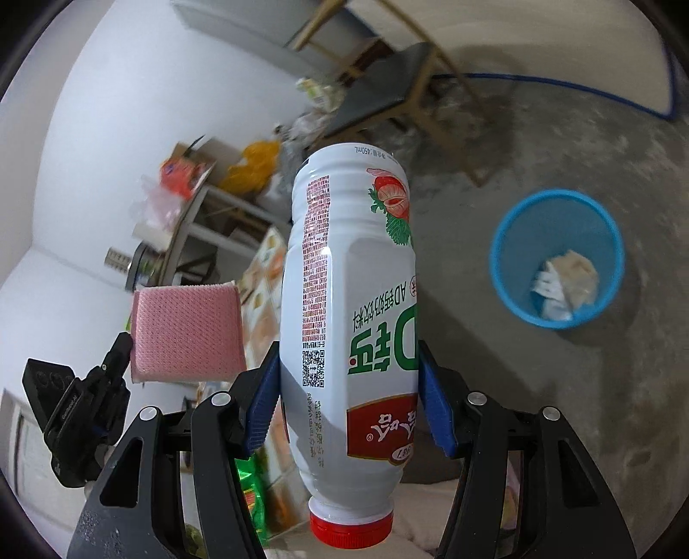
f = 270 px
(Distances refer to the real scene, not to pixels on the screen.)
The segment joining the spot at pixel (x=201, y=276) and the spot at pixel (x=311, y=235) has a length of 240.1 cm.
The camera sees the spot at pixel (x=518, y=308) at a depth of 35.5 cm.
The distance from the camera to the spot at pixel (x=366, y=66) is 84.0 cm.
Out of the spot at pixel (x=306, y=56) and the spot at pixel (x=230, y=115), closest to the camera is the spot at pixel (x=306, y=56).
